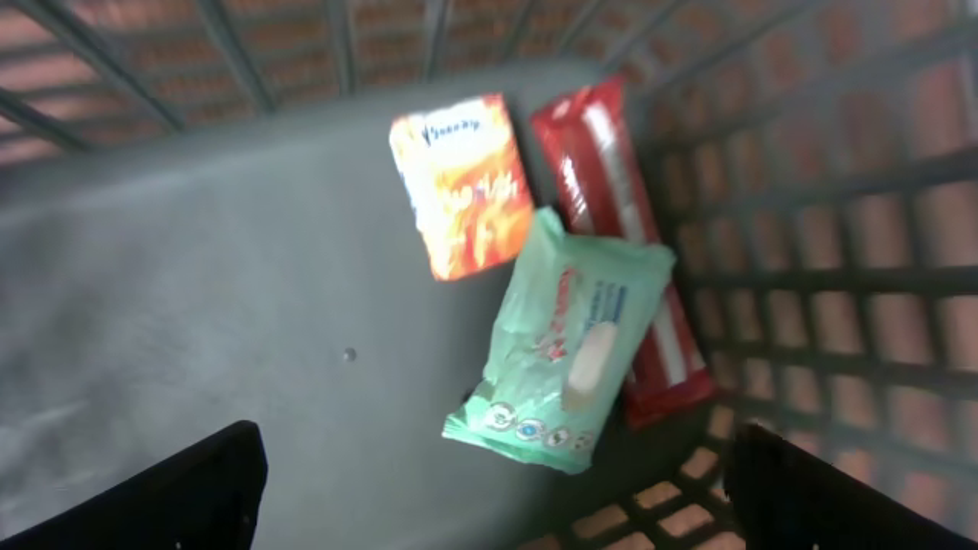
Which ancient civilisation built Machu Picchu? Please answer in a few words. The Inca civilisation
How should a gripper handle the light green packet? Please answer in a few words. Grip gently, without crushing it
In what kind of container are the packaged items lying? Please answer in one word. Basket
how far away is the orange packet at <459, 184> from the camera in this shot about 8.6 inches
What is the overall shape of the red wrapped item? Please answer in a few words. Long, narrow rectangle
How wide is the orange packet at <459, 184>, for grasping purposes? about 2.1 inches
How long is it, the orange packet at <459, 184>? about 2.9 inches
